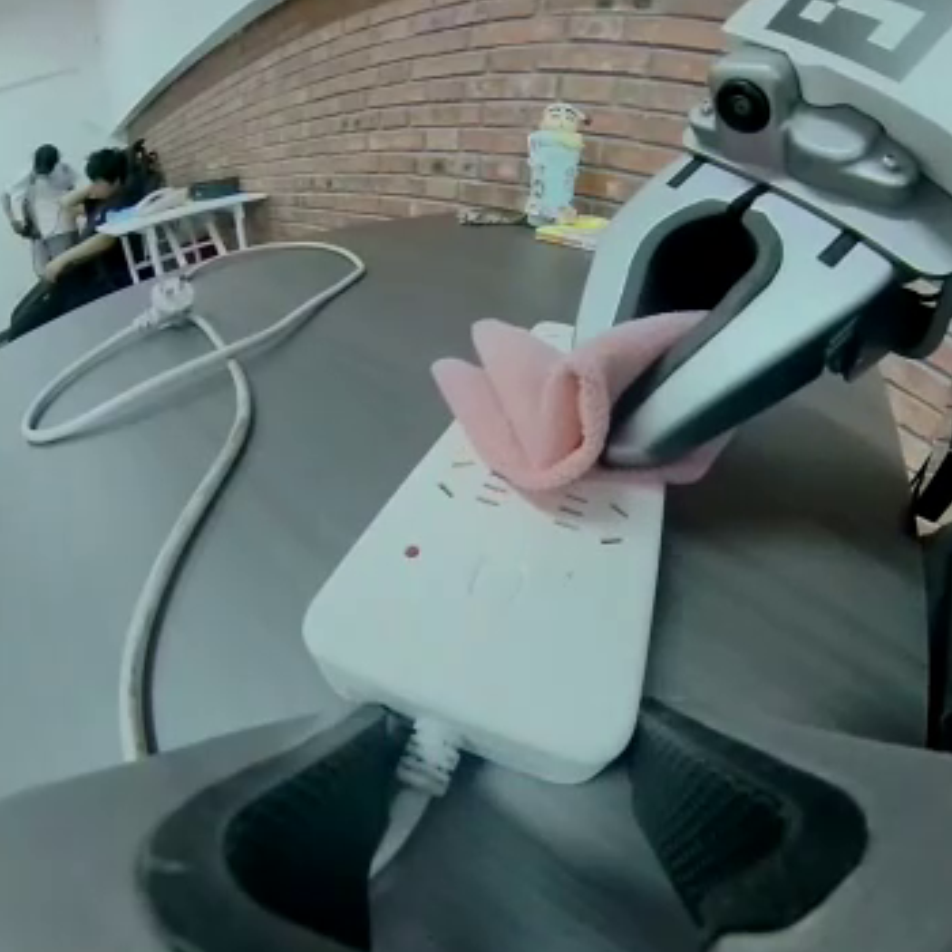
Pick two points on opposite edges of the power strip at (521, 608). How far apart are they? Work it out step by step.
Real size ≈ 8.3 cm
Opposite edges: (347, 555), (646, 646)
Apparent size = √((646 - 347)² + (646 - 555)²) = 313 px
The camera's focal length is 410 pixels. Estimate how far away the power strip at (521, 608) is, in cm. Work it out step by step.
Distance = focal length × real size / apparent size = 410 × 8.3 / 313 = 10.9 cm
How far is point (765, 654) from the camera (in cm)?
12.6
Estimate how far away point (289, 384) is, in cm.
22.4
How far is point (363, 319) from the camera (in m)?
0.30
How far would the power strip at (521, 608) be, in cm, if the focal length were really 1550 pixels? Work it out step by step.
Distance = focal length × real size / apparent size = 1550 × 8.3 / 313 = 41.1 cm
